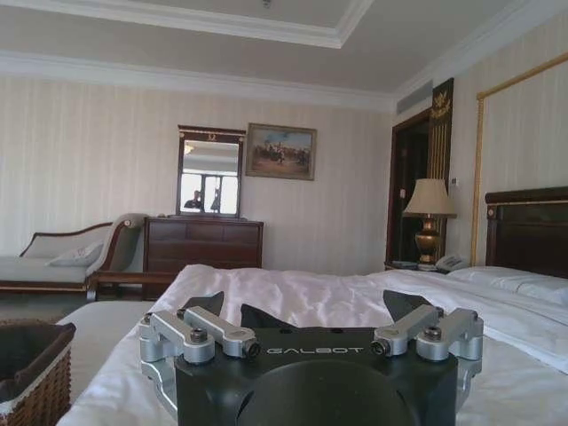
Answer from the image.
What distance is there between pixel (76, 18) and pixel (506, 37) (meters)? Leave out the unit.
3.31

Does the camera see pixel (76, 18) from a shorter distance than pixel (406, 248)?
yes

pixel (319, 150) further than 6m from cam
no

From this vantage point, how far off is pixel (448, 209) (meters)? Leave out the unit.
2.79

